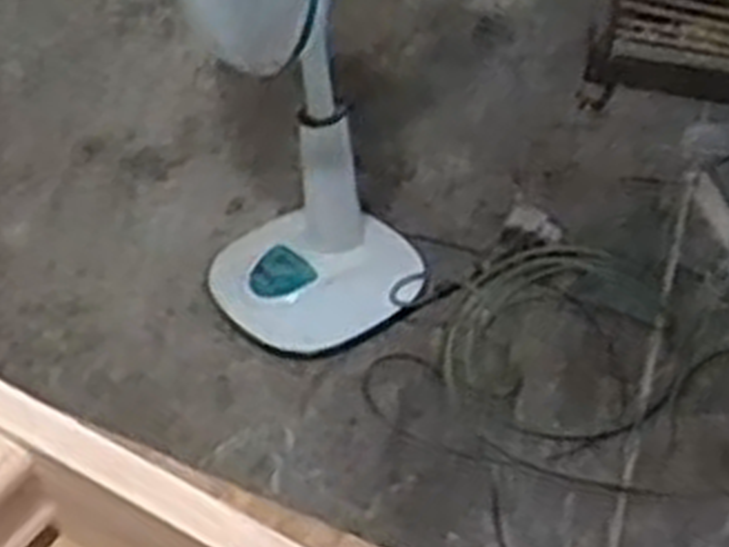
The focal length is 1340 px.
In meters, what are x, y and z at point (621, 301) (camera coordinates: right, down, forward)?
(0.433, 0.047, 2.236)

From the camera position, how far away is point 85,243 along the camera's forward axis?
8.060 feet

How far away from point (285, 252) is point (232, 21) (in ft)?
1.781

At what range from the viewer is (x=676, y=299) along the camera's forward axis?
2224mm

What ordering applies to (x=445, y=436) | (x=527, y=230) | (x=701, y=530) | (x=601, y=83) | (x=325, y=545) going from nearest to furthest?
1. (x=325, y=545)
2. (x=701, y=530)
3. (x=445, y=436)
4. (x=527, y=230)
5. (x=601, y=83)

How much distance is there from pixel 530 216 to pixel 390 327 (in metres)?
0.342

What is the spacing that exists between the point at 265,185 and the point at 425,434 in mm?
756

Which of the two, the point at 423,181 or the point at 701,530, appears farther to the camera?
the point at 423,181

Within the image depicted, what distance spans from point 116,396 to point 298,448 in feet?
1.112

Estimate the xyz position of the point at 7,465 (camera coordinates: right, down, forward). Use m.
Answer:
(-0.244, 0.132, 0.931)

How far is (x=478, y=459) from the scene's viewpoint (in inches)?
83.11

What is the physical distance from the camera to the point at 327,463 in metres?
2.053

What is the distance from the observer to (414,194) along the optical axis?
2.567 metres

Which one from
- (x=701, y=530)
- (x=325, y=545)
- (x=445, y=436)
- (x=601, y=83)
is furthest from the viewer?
(x=601, y=83)

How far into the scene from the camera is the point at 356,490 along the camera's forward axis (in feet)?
6.643

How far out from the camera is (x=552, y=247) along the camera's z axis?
7.633 feet

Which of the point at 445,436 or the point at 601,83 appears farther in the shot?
the point at 601,83

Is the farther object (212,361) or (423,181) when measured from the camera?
(423,181)

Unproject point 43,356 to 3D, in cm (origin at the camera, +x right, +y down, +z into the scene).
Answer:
(-53.0, 13.8, 224.5)

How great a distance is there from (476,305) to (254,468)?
0.453 meters

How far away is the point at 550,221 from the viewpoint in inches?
93.25

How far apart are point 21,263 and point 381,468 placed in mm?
797

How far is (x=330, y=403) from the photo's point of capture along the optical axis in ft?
7.034
